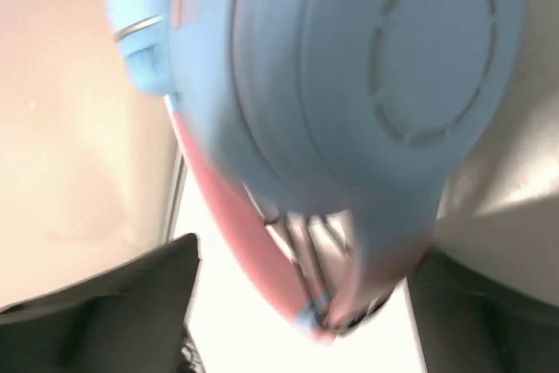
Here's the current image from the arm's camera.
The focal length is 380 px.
> Is the fingertip distance to the blue ear cup located at (335, 103) shorter than 6 centimetres? Answer yes or no.
no
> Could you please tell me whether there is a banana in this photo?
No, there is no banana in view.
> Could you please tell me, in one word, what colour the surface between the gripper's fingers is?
White
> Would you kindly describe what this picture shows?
The picture is a blurry close-up of a rounded light blue and pink object, with two dark gripper fingers near the bottom edge.
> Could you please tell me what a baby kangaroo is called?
A baby kangaroo is called a joey.
